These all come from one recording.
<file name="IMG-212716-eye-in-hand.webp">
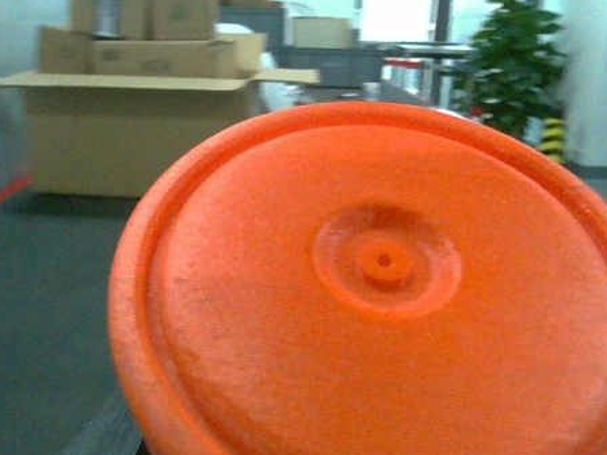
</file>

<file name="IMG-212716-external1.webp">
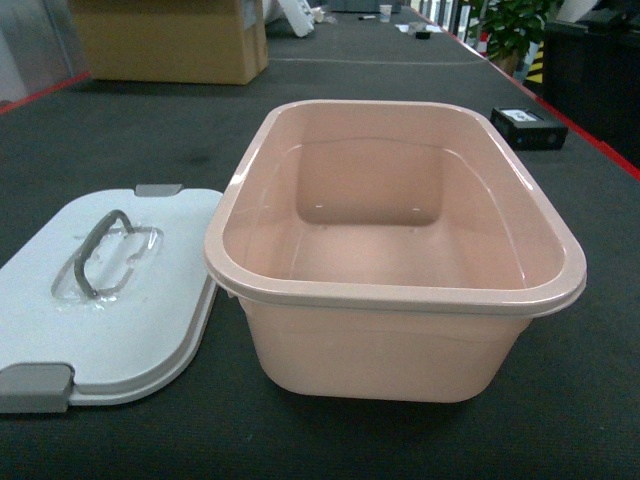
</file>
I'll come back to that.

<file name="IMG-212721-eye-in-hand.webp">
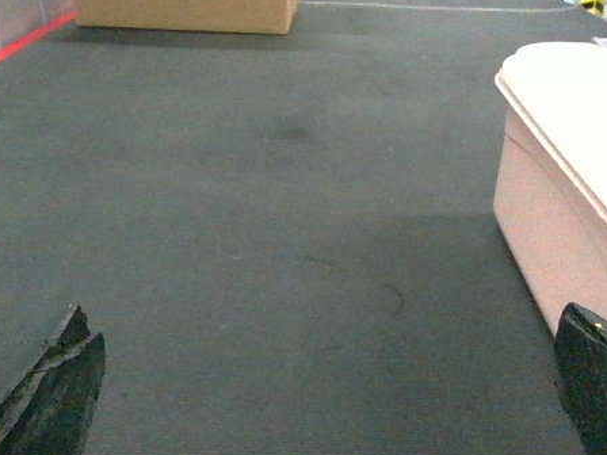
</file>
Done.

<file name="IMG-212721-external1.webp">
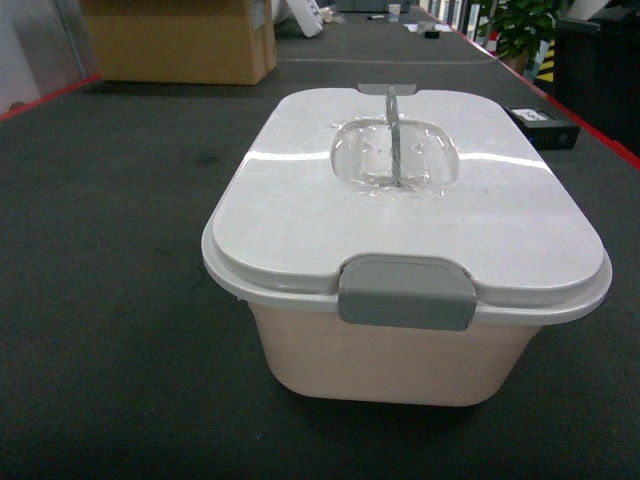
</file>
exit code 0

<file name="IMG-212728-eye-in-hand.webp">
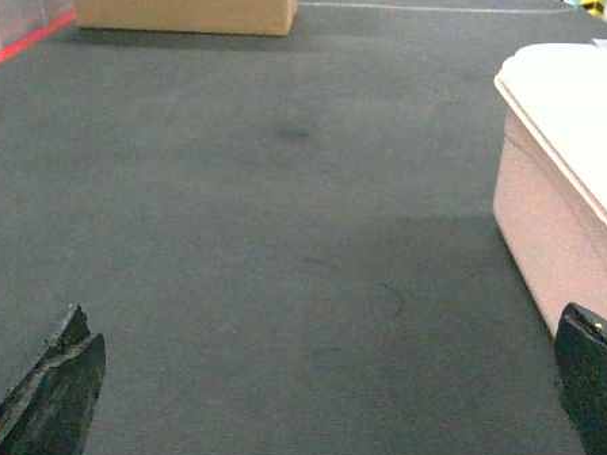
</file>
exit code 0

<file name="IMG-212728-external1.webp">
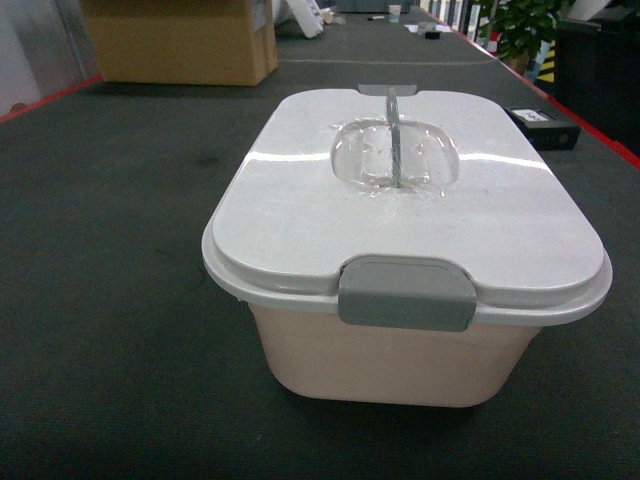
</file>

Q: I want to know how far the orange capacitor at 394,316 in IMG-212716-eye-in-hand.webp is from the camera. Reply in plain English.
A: In camera coordinates, the orange capacitor at 394,316 in IMG-212716-eye-in-hand.webp has a depth of 6.8 cm.
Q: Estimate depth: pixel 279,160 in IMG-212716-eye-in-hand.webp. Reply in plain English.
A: The camera is separated from pixel 279,160 in IMG-212716-eye-in-hand.webp by 7.2 cm.
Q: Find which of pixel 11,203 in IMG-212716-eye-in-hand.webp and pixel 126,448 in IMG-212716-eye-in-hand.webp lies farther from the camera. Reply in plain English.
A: Of pixel 11,203 in IMG-212716-eye-in-hand.webp and pixel 126,448 in IMG-212716-eye-in-hand.webp, the one with the larger depth is pixel 11,203 in IMG-212716-eye-in-hand.webp.
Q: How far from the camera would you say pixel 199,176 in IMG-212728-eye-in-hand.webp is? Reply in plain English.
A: The z-distance from the camera to pixel 199,176 in IMG-212728-eye-in-hand.webp is 60.9 cm.
